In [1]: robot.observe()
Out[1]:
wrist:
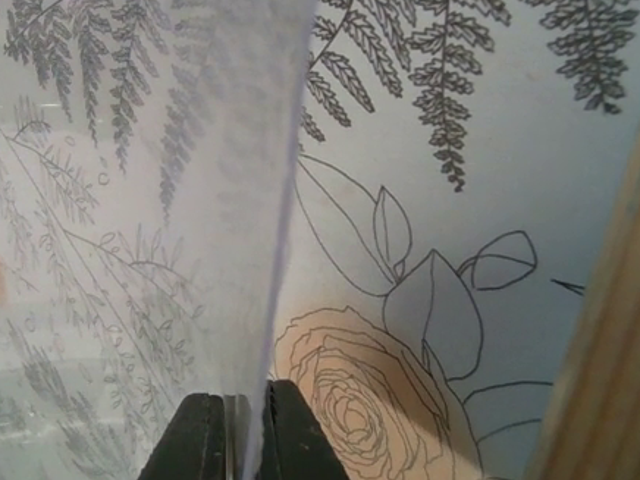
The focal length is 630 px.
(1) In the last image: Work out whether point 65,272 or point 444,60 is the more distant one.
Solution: Point 65,272
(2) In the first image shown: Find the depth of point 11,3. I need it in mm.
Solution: 150 millimeters
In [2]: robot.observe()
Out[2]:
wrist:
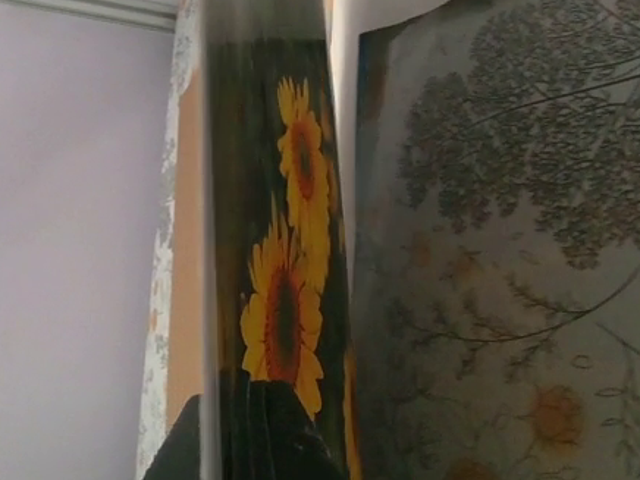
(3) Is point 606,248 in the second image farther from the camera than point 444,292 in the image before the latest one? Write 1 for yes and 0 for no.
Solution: 1
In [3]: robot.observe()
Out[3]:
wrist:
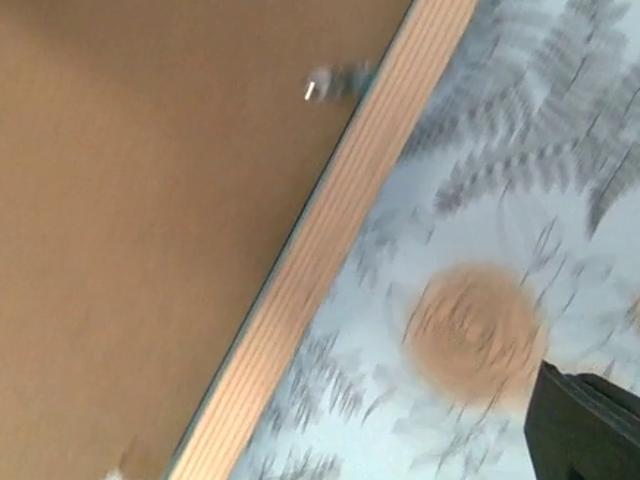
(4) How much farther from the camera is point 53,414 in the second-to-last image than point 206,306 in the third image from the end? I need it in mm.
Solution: 660 millimeters
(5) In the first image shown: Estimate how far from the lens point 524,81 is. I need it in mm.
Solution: 72 millimeters
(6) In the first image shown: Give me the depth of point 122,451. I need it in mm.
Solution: 174 millimeters
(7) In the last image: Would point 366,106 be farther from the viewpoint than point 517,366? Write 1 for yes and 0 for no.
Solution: 0
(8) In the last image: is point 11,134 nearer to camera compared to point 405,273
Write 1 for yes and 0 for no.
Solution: 1
